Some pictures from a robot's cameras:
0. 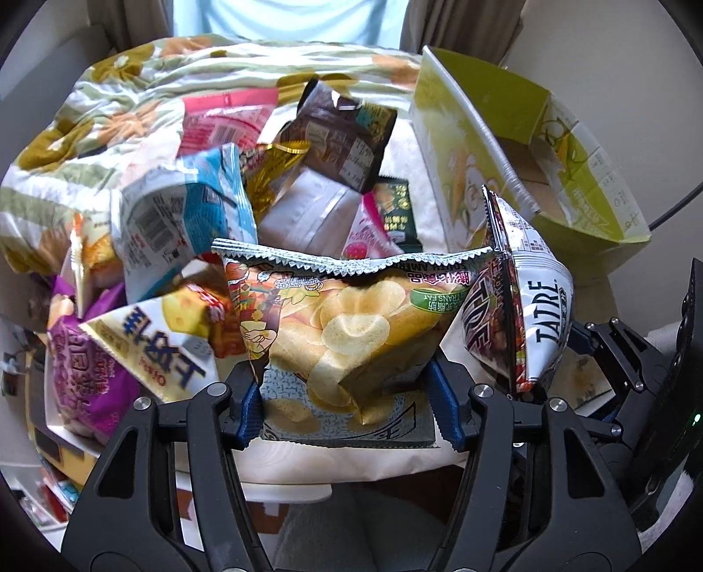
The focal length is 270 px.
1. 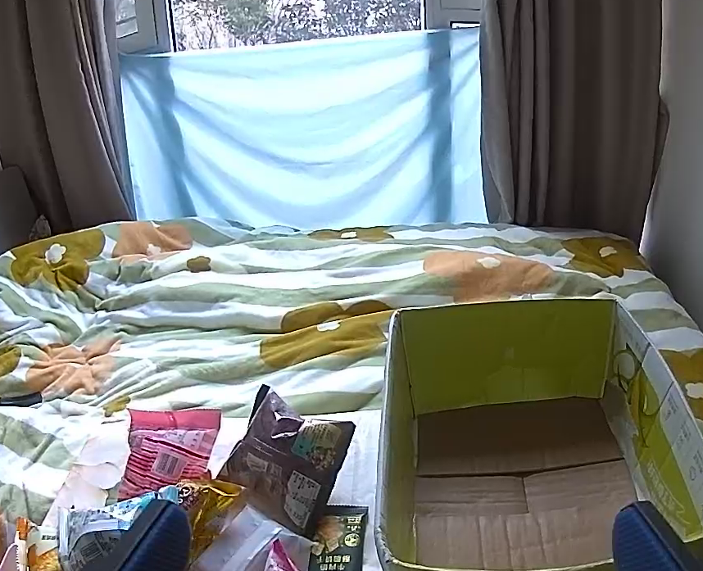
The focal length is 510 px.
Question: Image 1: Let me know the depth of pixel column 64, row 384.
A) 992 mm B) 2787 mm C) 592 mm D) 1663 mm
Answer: A

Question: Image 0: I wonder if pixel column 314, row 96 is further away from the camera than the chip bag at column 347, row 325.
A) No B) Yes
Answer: B

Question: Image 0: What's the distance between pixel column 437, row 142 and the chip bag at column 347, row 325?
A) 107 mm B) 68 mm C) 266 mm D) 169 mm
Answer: C

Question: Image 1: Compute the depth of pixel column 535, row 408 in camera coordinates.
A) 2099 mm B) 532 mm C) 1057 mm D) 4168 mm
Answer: B

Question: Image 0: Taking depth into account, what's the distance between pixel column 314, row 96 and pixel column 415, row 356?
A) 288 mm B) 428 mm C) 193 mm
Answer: A

